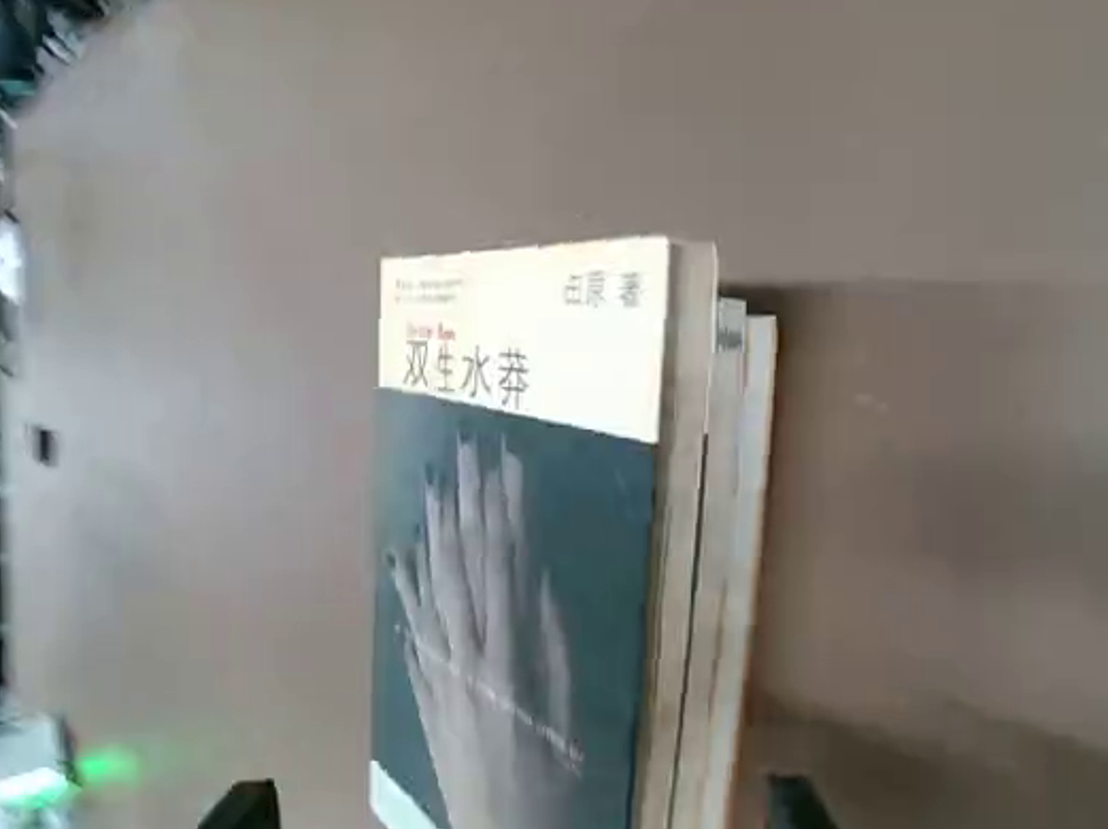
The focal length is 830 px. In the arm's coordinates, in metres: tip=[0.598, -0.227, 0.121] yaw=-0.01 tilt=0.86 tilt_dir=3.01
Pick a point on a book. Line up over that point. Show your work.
Book: pixel (575, 409)
Going straight down, the gripper lands at: (864, 674)
Error right in the image ≈ -0.050 m
Error up in the image ≈ 0.076 m
Image right, in the arm's axes = (cos(yaw), sin(yaw)) = (cos(-0.01), sin(-0.01)) = (1.000, -0.010)
Image up, in the arm's axes = (-sin(yaw), cos(yaw)) = (0.010, 1.000)
Move = error right * image right + error up * image up = -0.050 * (1.000, -0.010) + 0.076 * (0.010, 1.000) = (-0.049, 0.076) m
Goal = tip + move = (0.598, -0.227) + (-0.049, 0.076) = (0.549, -0.151) m
Length of the move = sqrt((-0.049)^2 + 0.076^2) = 0.090 m
Lined up before moving (within 0.02 m)? 0.090 >= 0.02, so no
